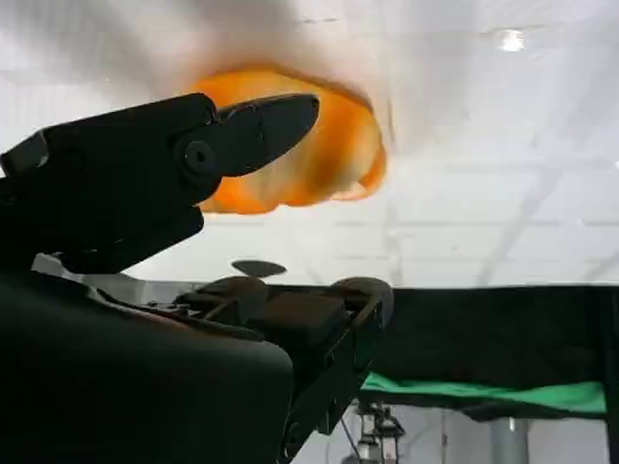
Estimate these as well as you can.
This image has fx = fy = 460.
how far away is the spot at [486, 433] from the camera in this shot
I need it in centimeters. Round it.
Estimated at 149 cm.
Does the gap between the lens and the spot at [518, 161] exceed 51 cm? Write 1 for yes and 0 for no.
0
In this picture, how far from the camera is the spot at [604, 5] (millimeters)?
The camera is 141 mm from the spot at [604, 5].
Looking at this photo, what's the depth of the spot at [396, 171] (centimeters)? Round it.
Its depth is about 26 cm.
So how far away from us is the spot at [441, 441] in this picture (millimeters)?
I'd say 1589 mm.
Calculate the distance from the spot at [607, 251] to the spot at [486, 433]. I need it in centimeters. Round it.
About 136 cm apart.
